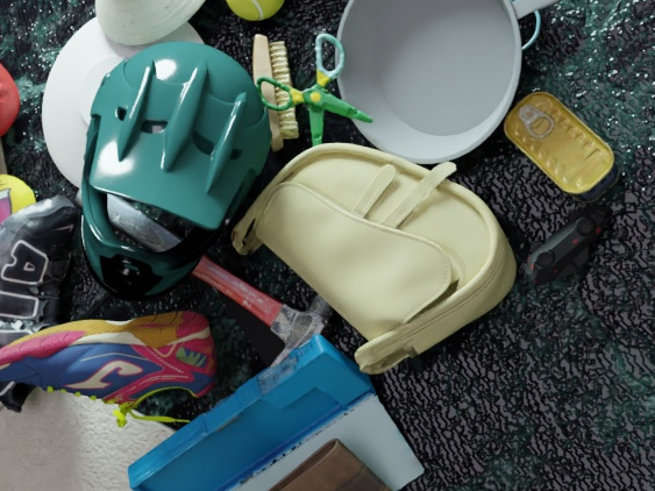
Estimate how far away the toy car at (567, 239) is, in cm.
94.8
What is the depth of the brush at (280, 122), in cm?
111.2
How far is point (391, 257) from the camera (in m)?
0.95
